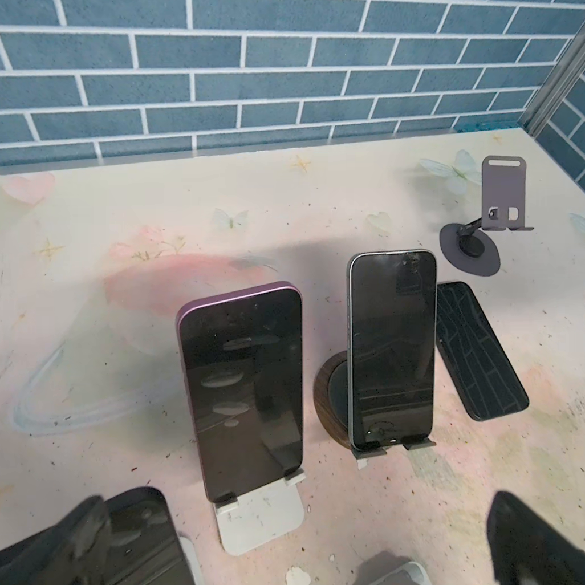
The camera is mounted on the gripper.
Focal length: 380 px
Operator: If the purple phone at (239, 331) were nudged slightly rightward in the image, would it get farther sideways from the pale-edged phone at (391, 279)?
Robot: no
Operator: Split the photo with one vertical cut so the pale-edged phone at (391, 279) and the purple phone at (239, 331) land in different parts: is the pale-edged phone at (391, 279) in the right or left part?
Robot: right
